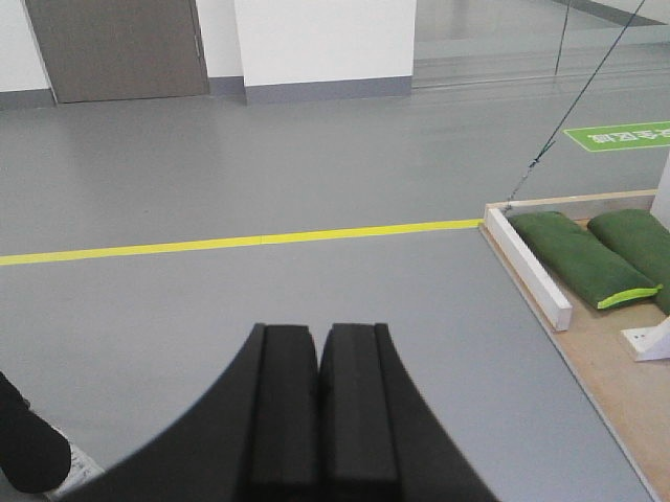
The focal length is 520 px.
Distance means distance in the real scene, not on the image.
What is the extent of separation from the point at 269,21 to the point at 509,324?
209.4 cm

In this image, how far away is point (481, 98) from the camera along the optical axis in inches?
112.67

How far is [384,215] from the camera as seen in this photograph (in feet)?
6.165

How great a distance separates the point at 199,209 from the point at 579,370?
138.3cm

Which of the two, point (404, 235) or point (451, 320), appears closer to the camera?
point (451, 320)

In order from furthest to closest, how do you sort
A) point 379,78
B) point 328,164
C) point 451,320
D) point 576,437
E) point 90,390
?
point 379,78
point 328,164
point 451,320
point 90,390
point 576,437

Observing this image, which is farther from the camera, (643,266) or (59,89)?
(59,89)

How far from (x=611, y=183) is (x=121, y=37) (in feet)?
8.674

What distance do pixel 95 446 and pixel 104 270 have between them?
2.240ft

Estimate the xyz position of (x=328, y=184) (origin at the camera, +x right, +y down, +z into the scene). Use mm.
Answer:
(25, -177, 2115)

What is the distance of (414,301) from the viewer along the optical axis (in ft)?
4.840

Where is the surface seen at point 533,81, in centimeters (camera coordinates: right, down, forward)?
(123.8, -86.2, 305.8)

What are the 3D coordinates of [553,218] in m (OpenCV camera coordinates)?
(0.726, -0.031, 1.639)

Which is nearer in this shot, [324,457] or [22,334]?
[324,457]

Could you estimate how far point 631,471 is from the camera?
3.327ft

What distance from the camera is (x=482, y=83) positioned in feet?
10.126

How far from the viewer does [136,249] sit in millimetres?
1785

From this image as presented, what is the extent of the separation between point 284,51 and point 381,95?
606mm

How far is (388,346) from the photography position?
0.463 feet

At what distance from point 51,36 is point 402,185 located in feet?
7.453

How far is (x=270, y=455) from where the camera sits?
3.61 inches

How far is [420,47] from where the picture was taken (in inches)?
119.40

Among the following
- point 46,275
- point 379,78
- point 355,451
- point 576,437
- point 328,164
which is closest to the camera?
point 355,451
